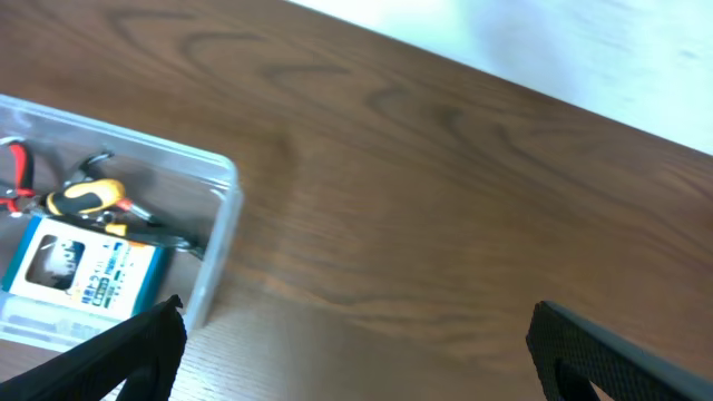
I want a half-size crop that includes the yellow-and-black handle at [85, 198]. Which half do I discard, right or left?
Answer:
right
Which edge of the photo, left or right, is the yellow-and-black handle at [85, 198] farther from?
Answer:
right
